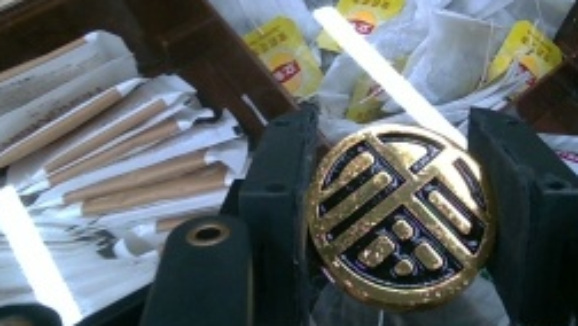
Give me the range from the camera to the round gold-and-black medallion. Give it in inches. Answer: 3.2
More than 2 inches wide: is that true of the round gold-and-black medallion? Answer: No
